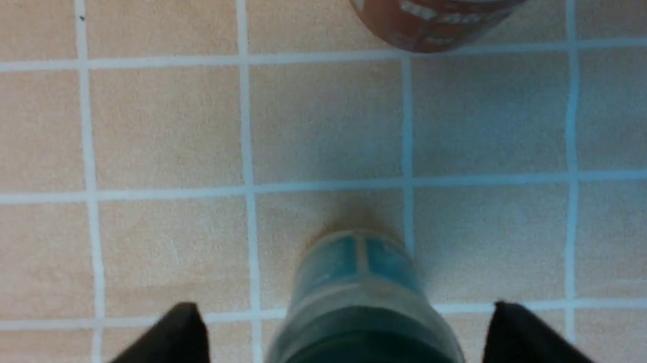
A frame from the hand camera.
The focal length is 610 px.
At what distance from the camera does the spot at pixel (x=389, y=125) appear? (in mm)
182 mm.
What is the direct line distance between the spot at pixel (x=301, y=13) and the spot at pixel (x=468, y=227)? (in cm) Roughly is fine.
8 cm.
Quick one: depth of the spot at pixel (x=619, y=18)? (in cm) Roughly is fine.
18 cm.
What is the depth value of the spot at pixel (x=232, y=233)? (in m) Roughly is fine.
0.19 m.
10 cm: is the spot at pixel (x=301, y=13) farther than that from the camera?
Yes.
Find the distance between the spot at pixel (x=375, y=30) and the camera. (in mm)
174 mm.
